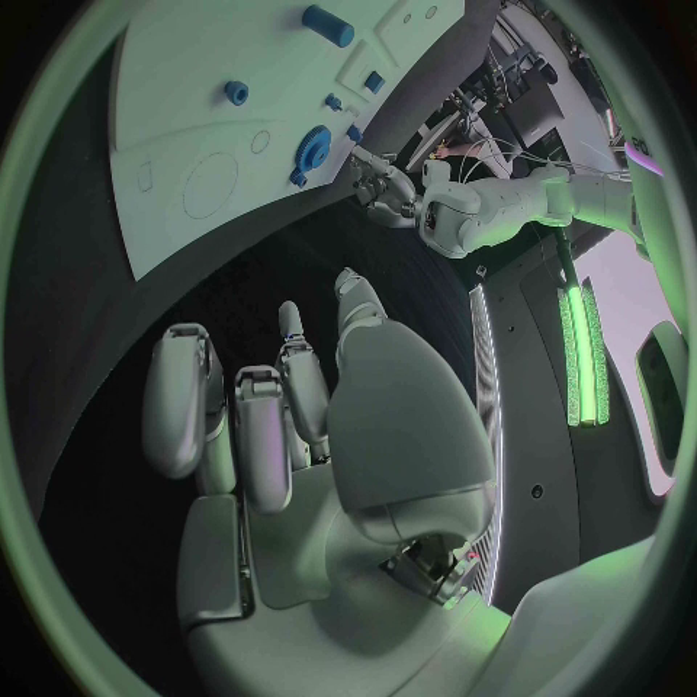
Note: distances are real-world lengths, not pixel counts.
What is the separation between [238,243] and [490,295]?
10.313 feet

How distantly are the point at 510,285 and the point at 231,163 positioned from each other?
3.128 m

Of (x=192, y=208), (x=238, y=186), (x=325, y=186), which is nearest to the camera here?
(x=192, y=208)

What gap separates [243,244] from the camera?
0.970 feet

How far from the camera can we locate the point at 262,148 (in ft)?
0.521

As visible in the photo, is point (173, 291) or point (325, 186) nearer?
point (173, 291)

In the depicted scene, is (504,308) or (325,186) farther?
(504,308)

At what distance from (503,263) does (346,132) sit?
3.409m

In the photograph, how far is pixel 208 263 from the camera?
0.240 metres

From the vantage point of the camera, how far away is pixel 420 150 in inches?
51.75

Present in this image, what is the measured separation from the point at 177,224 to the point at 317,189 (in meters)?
0.324

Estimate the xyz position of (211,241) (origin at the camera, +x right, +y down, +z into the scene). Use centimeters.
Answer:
(-17.8, -11.6, 21.6)

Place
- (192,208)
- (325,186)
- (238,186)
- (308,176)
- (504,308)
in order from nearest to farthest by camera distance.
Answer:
(192,208) → (238,186) → (308,176) → (325,186) → (504,308)

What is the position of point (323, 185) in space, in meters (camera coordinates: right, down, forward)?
(-0.042, -0.279, 0.363)

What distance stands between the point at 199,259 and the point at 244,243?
0.317 ft

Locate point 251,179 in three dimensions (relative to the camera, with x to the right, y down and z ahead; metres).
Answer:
(-0.106, -0.159, 0.183)

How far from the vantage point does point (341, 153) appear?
307mm

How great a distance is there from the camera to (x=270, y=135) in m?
0.153

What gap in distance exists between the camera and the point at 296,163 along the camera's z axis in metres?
0.222

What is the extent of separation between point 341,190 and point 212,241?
43.0 centimetres

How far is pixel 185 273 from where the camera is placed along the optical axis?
20.5cm

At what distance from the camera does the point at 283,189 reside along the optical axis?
25.9 cm
